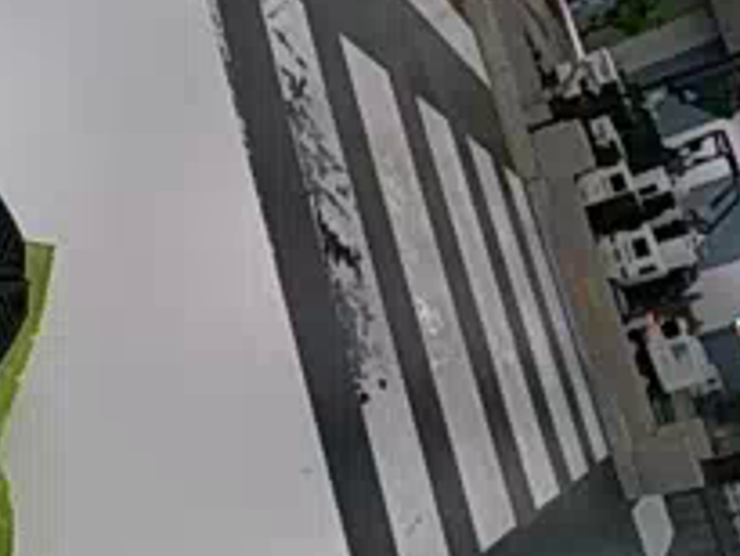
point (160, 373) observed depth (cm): 45.5
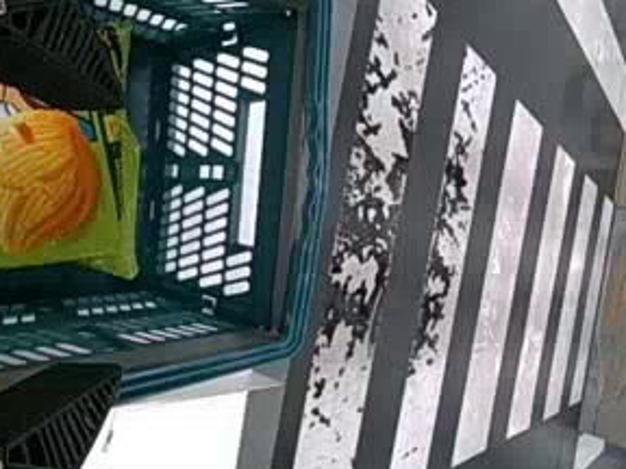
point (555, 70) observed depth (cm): 331.6
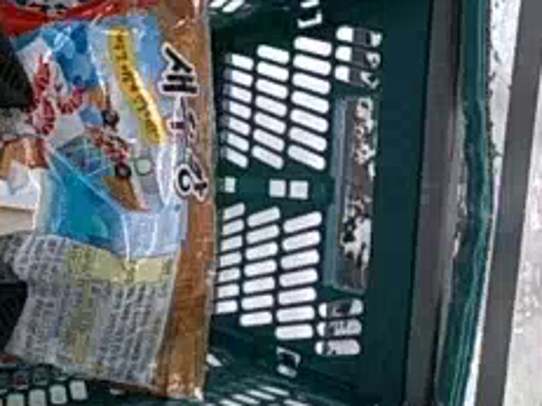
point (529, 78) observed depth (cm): 263.8
